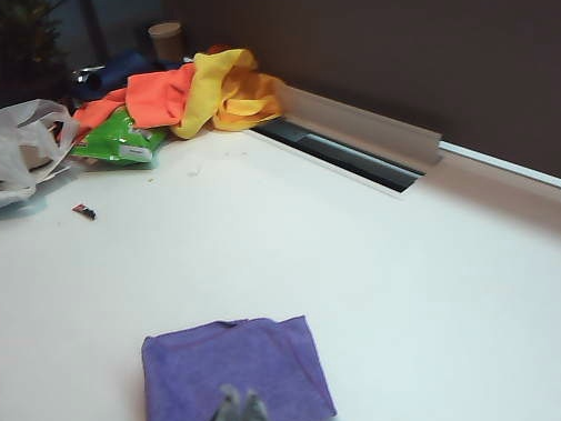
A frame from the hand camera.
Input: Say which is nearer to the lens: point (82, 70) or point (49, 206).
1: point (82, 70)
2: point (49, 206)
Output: 2
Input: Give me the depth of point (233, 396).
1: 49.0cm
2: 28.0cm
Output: 1
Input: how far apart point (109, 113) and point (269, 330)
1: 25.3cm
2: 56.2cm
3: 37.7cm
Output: 2
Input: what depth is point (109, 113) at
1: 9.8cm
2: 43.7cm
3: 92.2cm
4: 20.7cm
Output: 3
